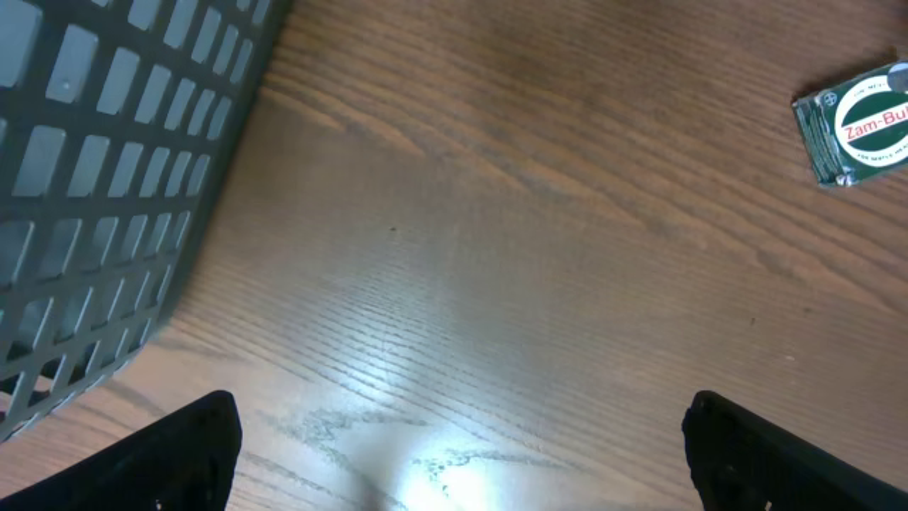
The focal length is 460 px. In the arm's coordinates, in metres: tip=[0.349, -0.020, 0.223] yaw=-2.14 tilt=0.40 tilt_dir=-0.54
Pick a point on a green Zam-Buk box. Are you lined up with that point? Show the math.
Green Zam-Buk box: at (853, 115)
Spot straight below the gripper: (459, 284)
Error right in the picture ≈ 0.246 m
Error up in the picture ≈ 0.115 m
Picture right, in the arm's axes = (cos(yaw), sin(yaw)) = (cos(-2.14), sin(-2.14)) = (-0.539, -0.842)
Picture up, in the arm's axes = (-sin(yaw), cos(yaw)) = (0.842, -0.539)
Move = error right × picture right + error up × picture up = 0.246 × (-0.539, -0.842) + 0.115 × (0.842, -0.539) = (-0.036, -0.269) m
Target = tip + move = (0.349, -0.020) + (-0.036, -0.269) = (0.313, -0.289) m
Length of the move = √((-0.036)² + (-0.269)²) = 0.271 m
Lined up (within 0.02 m)? 0.271 ≥ 0.02, so no
